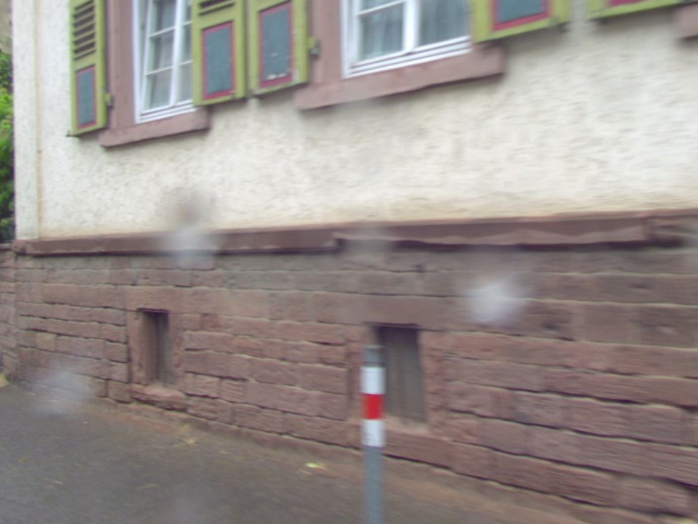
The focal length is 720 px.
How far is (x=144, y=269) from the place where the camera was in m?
5.44

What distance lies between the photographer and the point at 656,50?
3.04m

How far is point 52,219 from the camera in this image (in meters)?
6.47

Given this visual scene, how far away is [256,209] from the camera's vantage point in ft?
15.5

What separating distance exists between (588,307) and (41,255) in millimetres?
5043

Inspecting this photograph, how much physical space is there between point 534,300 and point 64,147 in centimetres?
459

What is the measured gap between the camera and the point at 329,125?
4.29 meters

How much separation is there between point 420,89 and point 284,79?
1.01 metres

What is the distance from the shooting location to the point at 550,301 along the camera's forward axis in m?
3.33

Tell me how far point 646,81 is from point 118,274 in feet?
13.5

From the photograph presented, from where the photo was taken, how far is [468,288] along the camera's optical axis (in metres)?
3.64

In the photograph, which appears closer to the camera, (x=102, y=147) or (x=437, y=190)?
(x=437, y=190)

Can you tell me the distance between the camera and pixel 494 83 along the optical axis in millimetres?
3564

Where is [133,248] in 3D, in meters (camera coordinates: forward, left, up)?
(5.46, 1.61, 0.10)

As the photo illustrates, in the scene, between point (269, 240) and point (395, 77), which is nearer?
point (395, 77)

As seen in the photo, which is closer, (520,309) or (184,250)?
(520,309)

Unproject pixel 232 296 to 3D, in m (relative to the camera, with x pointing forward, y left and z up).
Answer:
(4.81, 0.77, -0.22)

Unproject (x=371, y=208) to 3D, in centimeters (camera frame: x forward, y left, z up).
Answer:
(407, -13, 29)

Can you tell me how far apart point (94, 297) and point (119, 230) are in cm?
60

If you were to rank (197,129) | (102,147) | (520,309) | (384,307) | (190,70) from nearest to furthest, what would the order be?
(520,309)
(384,307)
(197,129)
(190,70)
(102,147)

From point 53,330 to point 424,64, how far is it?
14.2 feet

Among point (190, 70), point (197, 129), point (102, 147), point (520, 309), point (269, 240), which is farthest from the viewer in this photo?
point (102, 147)

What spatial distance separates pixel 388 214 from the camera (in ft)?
13.1
